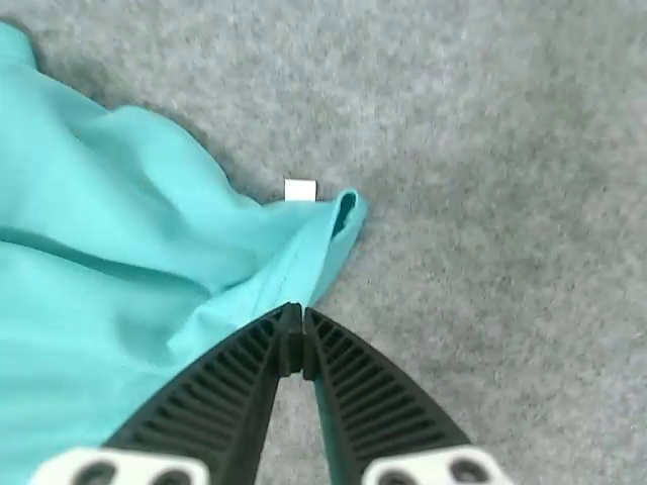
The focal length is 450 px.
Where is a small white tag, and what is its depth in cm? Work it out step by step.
Pixel: (300, 191)
Endpoints: (284, 189), (317, 190)
Span in pixels = √((317 - 284)² + (190 - 189)²) = 33 px
True span ≈ 1.5 cm
Depth = focal length · true span / span in pixels = 450 · 1.5 / 33 = 20.5 cm
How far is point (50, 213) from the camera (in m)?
0.171
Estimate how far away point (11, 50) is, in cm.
17.6
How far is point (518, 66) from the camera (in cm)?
20.4
